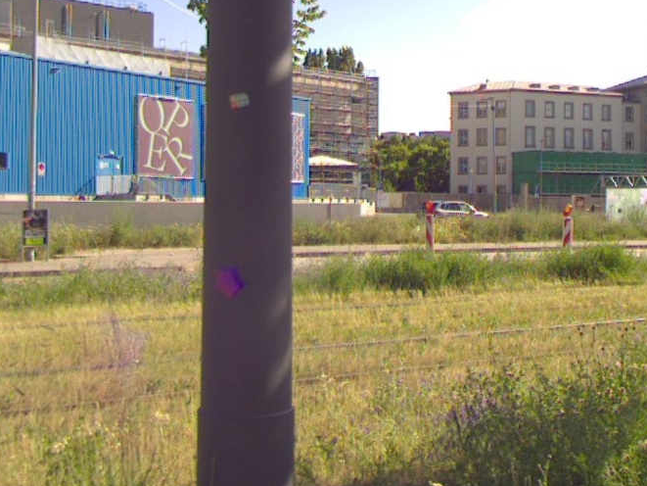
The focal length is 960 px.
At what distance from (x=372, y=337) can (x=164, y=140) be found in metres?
47.8

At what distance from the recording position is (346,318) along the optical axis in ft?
36.5

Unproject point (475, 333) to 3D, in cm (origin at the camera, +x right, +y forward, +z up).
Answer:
(157, 995, -89)

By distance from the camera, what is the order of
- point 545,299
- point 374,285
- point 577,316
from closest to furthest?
point 577,316, point 545,299, point 374,285

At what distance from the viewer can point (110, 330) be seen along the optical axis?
31.3 feet

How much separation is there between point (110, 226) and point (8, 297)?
1542 cm

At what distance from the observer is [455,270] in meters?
15.5

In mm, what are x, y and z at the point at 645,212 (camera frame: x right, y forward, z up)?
(13882, 41113, 1300)

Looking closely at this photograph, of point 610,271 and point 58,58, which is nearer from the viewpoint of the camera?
point 610,271

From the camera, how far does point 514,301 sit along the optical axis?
12987 mm

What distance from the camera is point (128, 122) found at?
5384 cm

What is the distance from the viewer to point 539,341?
963 centimetres

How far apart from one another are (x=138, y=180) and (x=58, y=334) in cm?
4587

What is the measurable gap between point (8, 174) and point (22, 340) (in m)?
40.5

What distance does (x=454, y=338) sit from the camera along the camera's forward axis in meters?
9.74

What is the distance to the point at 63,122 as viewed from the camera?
165 ft

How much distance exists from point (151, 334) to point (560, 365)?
406 centimetres

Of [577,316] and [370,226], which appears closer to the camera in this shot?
[577,316]

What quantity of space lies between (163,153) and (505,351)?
48.2m

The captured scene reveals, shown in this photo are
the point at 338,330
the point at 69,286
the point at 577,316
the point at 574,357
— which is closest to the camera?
the point at 574,357

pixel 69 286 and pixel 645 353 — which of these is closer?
pixel 645 353

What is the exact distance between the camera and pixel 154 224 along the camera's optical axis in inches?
1179

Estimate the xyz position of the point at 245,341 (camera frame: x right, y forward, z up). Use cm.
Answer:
(-76, 966, -93)
